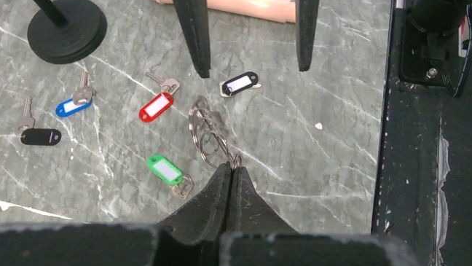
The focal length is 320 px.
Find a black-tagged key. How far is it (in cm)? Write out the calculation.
Location: (35, 136)
Edge pixels: (20, 137), (60, 137)
Size in pixels = 60 - 20 = 40 px
Physical size ~ 5.1 cm
Depth = focal length * physical size / size in pixels = 320 * 5.1 / 40 = 40.8 cm
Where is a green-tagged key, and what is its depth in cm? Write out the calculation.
Location: (163, 169)
Edge pixels: (150, 157), (180, 182)
Size in pixels = sqrt((180 - 150)**2 + (182 - 157)**2) = 39 px
Physical size ~ 4.8 cm
Depth = focal length * physical size / size in pixels = 320 * 4.8 / 39 = 39.4 cm
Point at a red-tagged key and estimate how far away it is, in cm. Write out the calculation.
Location: (152, 109)
Edge pixels: (140, 119), (170, 94)
Size in pixels = sqrt((170 - 140)**2 + (119 - 94)**2) = 39 px
Physical size ~ 4.9 cm
Depth = focal length * physical size / size in pixels = 320 * 4.9 / 39 = 40.2 cm
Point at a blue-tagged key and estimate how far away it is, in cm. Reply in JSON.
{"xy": [67, 108], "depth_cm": 40.8}
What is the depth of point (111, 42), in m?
0.447
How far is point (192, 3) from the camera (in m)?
0.124
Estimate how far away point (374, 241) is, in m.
0.033
